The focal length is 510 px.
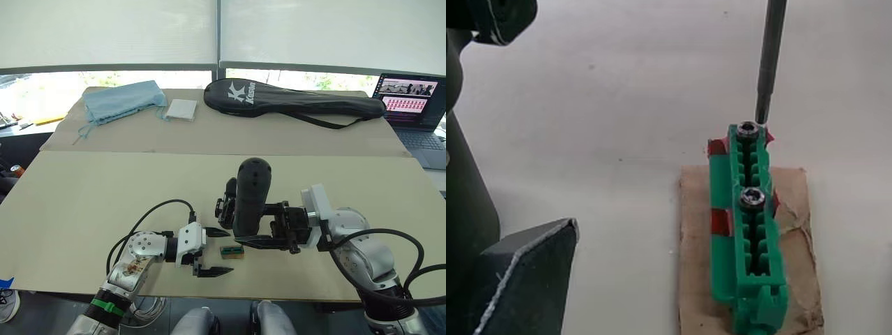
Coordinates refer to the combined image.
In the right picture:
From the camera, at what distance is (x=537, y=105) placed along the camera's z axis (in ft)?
0.477

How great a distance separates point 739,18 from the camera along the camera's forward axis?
0.179 metres

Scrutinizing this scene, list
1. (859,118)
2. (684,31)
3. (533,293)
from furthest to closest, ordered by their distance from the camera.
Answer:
(684,31) → (859,118) → (533,293)

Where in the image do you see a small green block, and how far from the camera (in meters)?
(749, 238), 0.092 meters

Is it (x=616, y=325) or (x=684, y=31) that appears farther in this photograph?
(x=684, y=31)

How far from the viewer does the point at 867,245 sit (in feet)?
0.339

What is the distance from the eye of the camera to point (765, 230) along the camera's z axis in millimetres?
91

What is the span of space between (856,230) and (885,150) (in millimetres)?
30

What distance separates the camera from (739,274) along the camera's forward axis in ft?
0.275

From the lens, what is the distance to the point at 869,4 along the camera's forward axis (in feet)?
0.608

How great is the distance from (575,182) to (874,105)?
8.4 centimetres

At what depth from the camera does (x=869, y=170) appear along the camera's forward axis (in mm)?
120

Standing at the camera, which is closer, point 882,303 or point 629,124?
point 882,303

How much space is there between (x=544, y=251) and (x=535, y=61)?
0.304 feet

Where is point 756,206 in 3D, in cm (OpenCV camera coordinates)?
(1.5, 0.7, 8.7)

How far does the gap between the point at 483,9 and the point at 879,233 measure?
0.086 m

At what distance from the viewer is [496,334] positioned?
0.215 ft

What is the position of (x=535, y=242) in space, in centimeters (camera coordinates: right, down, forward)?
(-2.2, 1.2, 8.5)
